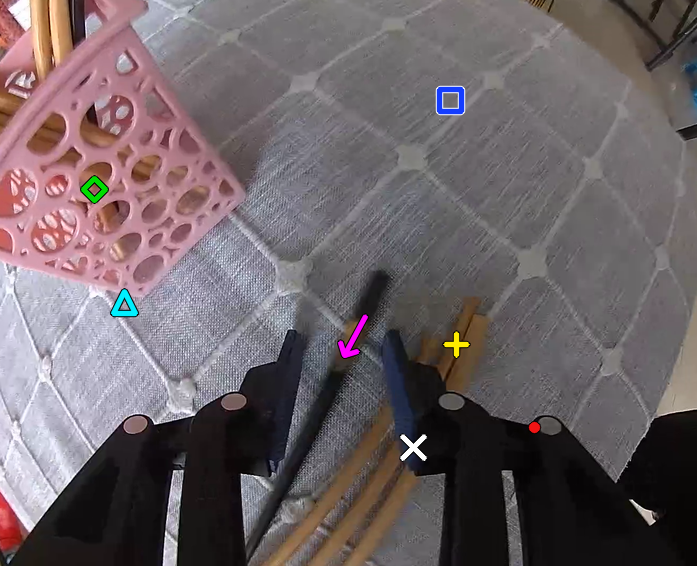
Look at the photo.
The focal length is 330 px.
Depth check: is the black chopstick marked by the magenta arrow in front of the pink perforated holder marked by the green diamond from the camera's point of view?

No.

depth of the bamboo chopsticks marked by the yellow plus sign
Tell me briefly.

Its depth is about 12.0 centimetres.

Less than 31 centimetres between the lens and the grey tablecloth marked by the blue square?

Yes.

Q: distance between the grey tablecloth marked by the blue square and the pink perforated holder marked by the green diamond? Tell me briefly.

I'd say 15.4 centimetres.

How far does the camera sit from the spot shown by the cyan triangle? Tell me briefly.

Somewhere near 12.7 centimetres.

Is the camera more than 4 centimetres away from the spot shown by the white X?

Yes.

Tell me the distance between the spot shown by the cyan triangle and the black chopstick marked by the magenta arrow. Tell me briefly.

About 10.4 centimetres.

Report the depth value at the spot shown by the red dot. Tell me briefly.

6.7 centimetres or so.

